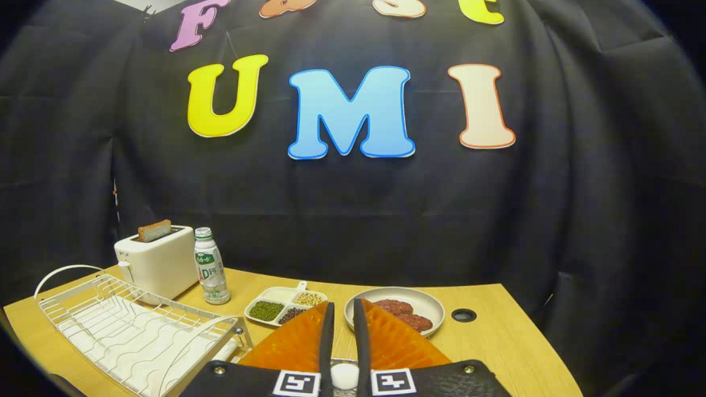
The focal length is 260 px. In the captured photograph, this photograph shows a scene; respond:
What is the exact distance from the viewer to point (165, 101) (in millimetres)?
706

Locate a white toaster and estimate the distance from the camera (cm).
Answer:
(156, 261), 41.8 cm

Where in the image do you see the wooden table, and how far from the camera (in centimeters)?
(517, 357), 29.6 centimeters

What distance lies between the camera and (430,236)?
69.7 centimetres

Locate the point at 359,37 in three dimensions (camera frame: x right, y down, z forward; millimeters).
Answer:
(23, -557, 652)

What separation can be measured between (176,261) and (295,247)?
1.129 ft

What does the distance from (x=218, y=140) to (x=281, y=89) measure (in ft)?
0.869

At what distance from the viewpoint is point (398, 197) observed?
696mm

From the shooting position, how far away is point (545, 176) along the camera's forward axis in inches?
23.71

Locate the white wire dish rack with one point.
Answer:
(137, 337)

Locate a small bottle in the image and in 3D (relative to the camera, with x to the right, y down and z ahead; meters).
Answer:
(212, 265), at (-0.293, 0.161, 0.477)

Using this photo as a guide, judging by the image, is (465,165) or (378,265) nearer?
(465,165)

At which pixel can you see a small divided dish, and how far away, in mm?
(286, 305), 505 mm

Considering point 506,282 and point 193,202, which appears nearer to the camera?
point 506,282

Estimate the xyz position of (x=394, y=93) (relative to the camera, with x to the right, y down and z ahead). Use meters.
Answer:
(0.114, -0.331, 0.664)

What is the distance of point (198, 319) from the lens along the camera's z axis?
0.402 metres

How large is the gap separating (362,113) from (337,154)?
147mm

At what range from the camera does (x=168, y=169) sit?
0.733 m

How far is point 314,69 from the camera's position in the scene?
0.673m

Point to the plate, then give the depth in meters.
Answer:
[430,301], 0.512 meters

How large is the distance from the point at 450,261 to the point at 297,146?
572 millimetres

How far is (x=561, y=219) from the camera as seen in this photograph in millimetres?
595
